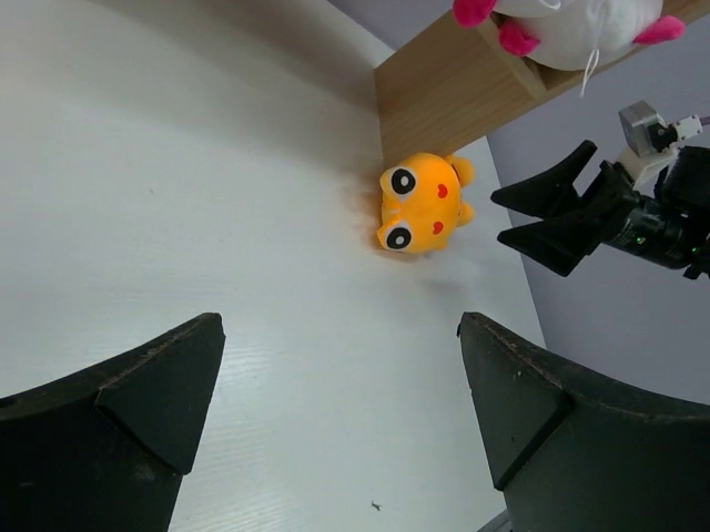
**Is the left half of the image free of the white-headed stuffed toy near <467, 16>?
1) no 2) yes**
2)

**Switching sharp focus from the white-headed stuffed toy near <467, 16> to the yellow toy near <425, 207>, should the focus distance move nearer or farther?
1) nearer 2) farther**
2)

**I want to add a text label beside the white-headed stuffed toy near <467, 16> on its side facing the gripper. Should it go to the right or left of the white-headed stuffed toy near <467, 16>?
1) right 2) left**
2)

